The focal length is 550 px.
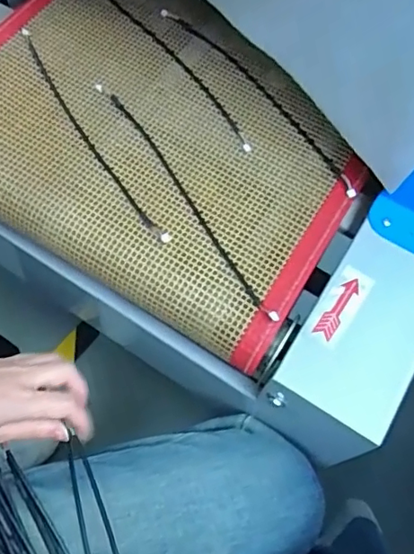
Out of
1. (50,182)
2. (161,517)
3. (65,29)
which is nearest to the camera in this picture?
(161,517)

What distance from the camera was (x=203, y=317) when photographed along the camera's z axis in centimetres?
43.9

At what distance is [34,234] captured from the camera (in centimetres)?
47.7

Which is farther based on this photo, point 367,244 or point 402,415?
point 402,415

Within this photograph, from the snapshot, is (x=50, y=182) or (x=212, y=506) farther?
(x=50, y=182)

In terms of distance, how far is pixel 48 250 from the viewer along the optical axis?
0.488 metres

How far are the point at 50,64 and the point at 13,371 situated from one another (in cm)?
31.9

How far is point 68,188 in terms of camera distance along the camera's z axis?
48.0 centimetres

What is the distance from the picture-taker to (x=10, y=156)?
0.491 metres

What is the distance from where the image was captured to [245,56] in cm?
56.5

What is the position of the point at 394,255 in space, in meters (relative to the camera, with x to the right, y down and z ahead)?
(0.152, -0.018, 0.458)

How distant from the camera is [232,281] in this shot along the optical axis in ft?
1.461

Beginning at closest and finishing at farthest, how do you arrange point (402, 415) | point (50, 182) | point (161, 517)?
point (161, 517) → point (50, 182) → point (402, 415)

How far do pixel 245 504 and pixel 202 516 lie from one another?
0.036 meters

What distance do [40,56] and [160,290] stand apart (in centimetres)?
28.2

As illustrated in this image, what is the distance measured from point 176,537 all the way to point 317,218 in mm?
277

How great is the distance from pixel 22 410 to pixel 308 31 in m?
0.379

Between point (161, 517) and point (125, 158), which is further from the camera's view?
point (125, 158)

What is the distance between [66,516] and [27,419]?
0.293 ft

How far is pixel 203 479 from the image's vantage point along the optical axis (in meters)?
0.438

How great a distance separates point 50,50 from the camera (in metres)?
0.542

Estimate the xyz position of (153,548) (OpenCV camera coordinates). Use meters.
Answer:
(-0.040, 0.200, 0.415)

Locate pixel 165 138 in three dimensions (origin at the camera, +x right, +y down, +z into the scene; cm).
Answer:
(-3.9, -12.9, 50.9)
